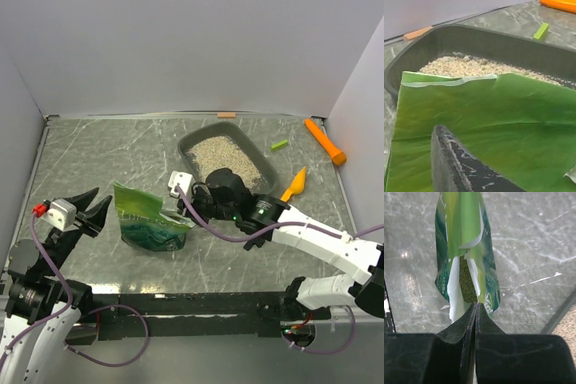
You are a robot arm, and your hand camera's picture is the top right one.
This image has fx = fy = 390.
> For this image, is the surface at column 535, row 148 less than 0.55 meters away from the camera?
Yes
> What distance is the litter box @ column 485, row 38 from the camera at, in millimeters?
761 millimeters
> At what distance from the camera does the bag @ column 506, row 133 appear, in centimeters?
21.7 centimeters
